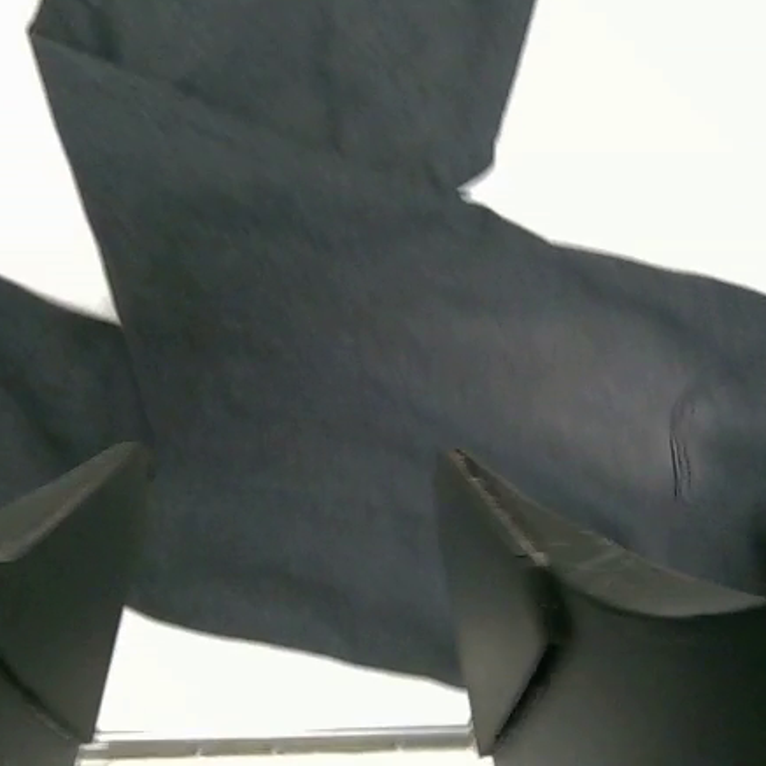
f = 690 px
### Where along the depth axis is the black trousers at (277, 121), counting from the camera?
roughly 29.1cm

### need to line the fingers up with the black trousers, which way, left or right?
left

